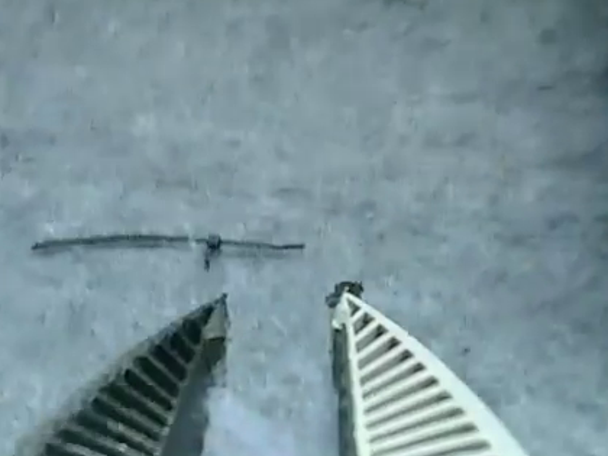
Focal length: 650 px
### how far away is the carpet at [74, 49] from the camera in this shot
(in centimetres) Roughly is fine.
Approx. 30 cm.

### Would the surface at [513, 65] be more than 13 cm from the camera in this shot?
Yep.

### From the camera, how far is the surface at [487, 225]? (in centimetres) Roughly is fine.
Approx. 24 cm.

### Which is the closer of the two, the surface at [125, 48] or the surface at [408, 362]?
The surface at [408, 362].

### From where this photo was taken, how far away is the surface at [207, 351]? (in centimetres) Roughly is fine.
Approx. 12 cm.

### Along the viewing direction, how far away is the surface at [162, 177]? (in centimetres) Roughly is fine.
Approx. 26 cm.

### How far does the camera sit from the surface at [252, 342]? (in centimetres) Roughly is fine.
Approx. 23 cm.

